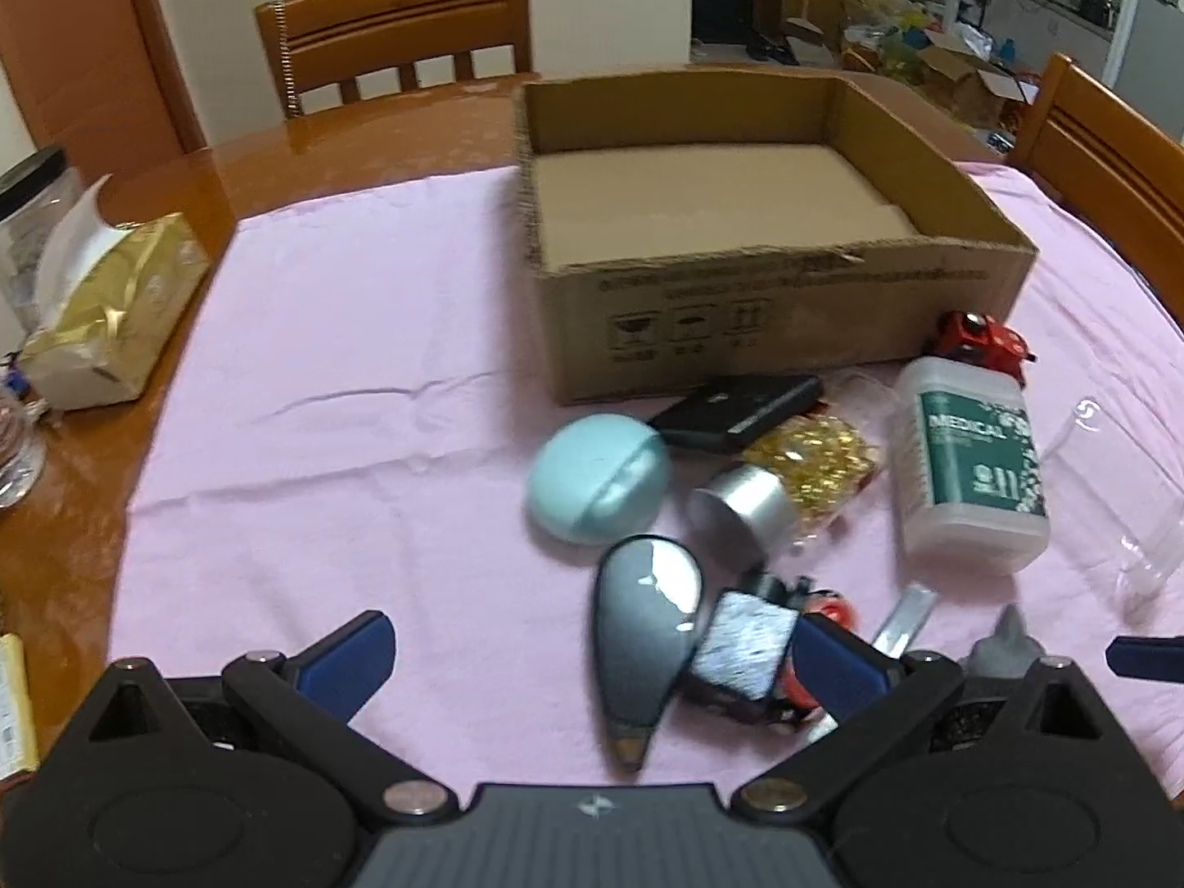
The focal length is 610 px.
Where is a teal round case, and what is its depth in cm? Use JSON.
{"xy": [598, 480], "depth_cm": 23.2}
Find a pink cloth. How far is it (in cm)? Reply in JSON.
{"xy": [357, 414], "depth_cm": 28.2}
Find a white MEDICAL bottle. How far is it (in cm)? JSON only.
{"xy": [971, 455], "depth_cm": 20.9}
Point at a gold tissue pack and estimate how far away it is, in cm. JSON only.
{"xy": [111, 316], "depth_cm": 27.4}
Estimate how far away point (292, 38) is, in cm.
61.0
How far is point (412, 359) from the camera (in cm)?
30.2
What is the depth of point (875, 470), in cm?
23.6
